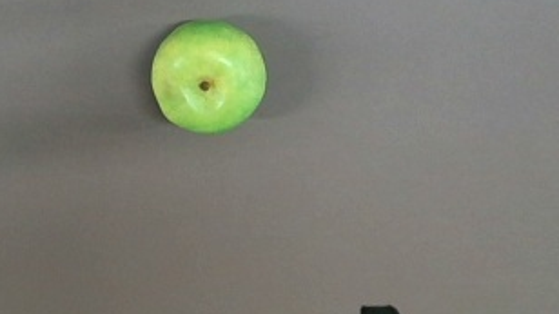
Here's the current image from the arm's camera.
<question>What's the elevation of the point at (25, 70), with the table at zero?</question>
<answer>0.0 centimeters</answer>
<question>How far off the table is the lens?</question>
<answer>53.5 centimeters</answer>
